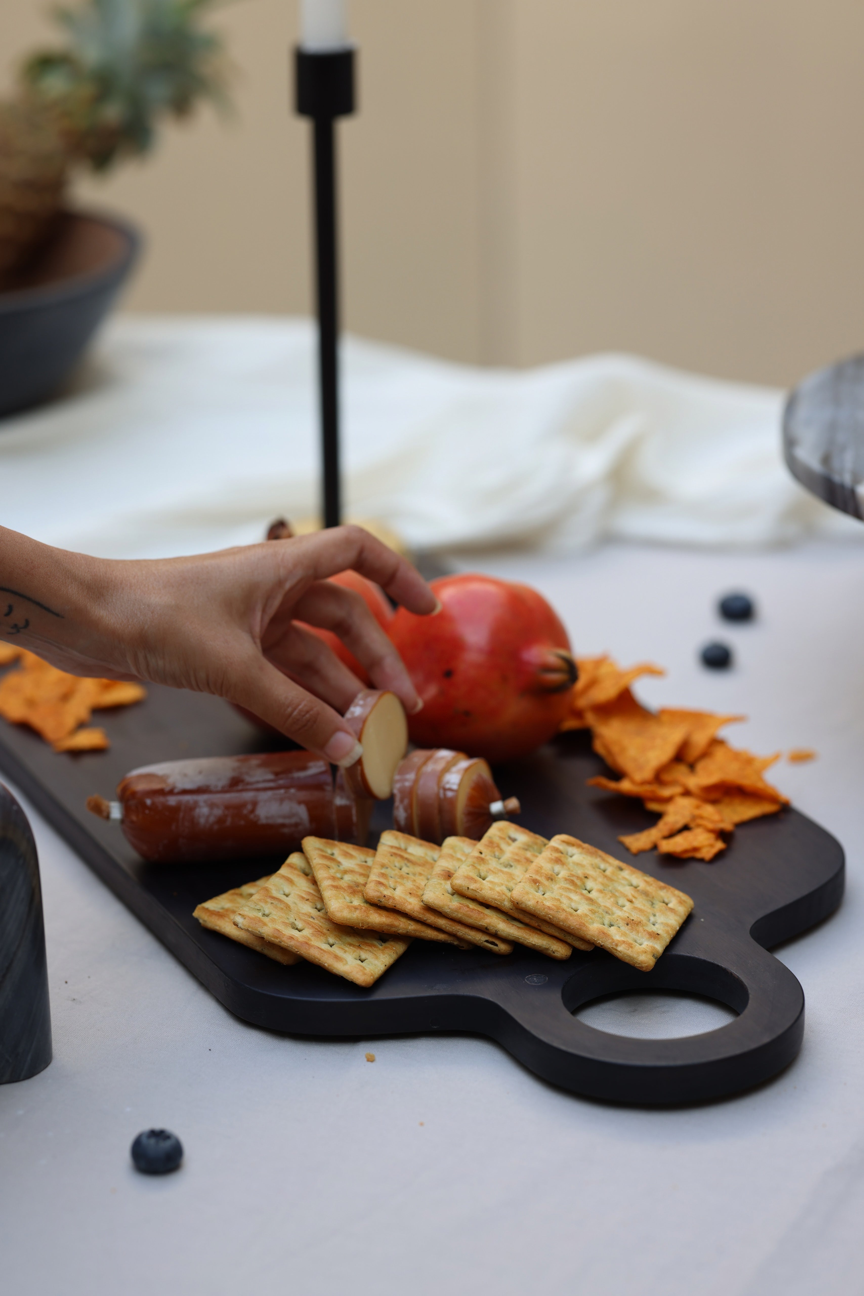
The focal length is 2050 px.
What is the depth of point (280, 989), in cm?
71.1
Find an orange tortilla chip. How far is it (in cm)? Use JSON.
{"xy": [678, 822], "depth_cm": 80.6}
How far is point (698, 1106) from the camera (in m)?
0.682
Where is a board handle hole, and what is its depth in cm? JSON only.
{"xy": [656, 998], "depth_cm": 73.1}
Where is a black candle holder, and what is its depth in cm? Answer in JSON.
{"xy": [325, 106], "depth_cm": 96.7}
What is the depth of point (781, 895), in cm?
76.2
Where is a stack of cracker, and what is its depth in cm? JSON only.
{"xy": [447, 901], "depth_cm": 71.7}
